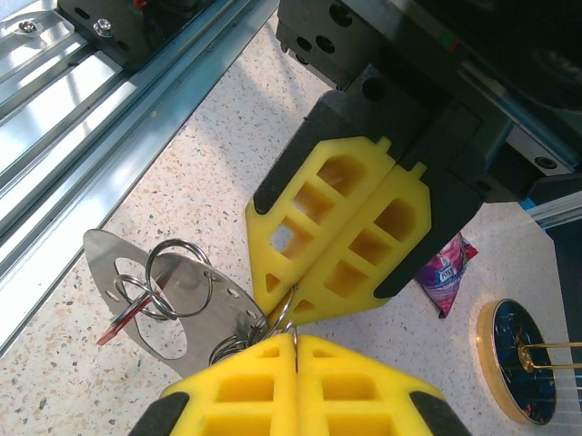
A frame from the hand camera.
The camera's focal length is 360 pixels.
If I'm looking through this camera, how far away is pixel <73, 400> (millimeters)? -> Looks like 196 millimeters.
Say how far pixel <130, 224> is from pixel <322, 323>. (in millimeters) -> approx 179 millimeters
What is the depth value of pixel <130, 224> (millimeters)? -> Looks like 247 millimeters.
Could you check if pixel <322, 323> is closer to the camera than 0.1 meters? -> no
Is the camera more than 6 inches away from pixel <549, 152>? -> no
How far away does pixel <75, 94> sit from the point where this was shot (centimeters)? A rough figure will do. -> 26 centimeters or so.
